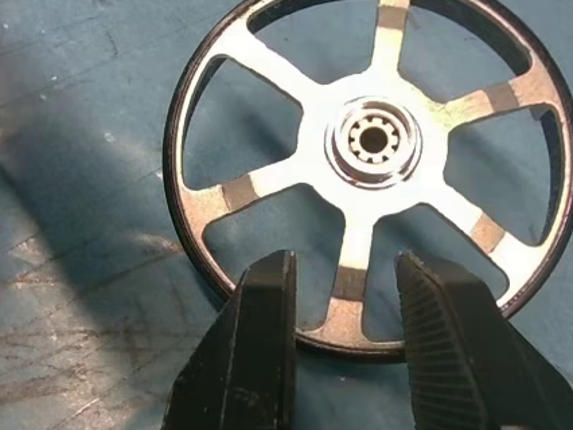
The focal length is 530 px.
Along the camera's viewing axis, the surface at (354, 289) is 102 mm out.
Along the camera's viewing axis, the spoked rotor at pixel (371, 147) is 105 mm out.
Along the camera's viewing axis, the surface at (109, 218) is 120 mm out.
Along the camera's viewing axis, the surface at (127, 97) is 137 mm out.
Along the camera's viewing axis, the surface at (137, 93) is 138 mm out.
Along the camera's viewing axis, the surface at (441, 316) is 74 mm out.
